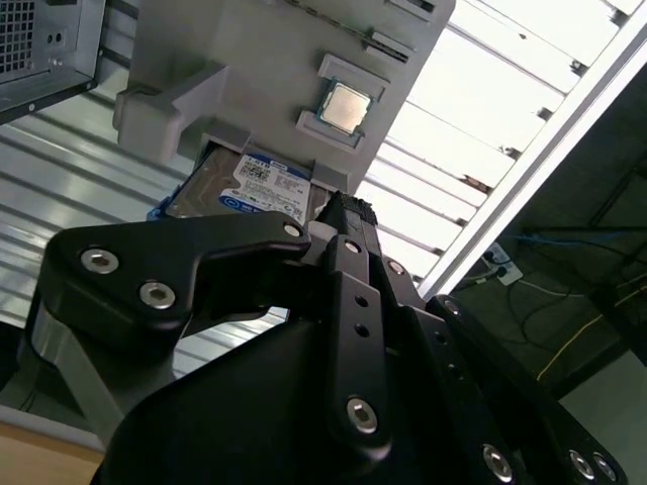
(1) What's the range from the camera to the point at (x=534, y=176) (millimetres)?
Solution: 367 mm, roughly.
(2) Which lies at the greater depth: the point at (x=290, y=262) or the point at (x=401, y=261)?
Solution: the point at (x=401, y=261)
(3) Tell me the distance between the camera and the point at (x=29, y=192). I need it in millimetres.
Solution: Its depth is about 400 mm.
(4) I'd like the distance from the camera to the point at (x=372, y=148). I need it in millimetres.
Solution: I'd estimate 353 mm.
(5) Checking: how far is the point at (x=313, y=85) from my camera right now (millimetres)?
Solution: 326 mm.
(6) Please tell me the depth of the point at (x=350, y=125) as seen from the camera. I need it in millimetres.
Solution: The point at (x=350, y=125) sits about 330 mm away.
